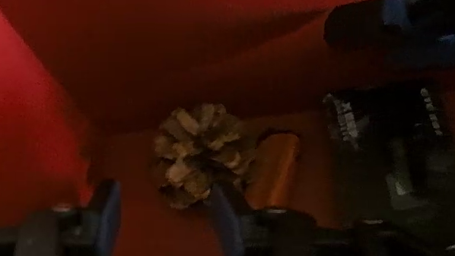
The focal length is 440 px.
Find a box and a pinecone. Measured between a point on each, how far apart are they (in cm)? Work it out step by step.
Box: pixel (56, 67), depth: about 19.1 cm
Pinecone: pixel (201, 156), depth: about 19.7 cm
Difference across the image: about 7.6 cm
Depth difference = 19.7 - 19.1 = 0.6 cm
Distance = sqrt(difference across the image^2 + depth difference^2) = sqrt(7.6^2 + 0.6^2) = 7.6 cm
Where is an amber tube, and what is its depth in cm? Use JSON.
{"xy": [275, 177], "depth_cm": 20.5}
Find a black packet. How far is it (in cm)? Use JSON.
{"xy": [397, 162], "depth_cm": 18.3}
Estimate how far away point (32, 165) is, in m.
0.173
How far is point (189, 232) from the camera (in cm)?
20.7
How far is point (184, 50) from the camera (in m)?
0.183
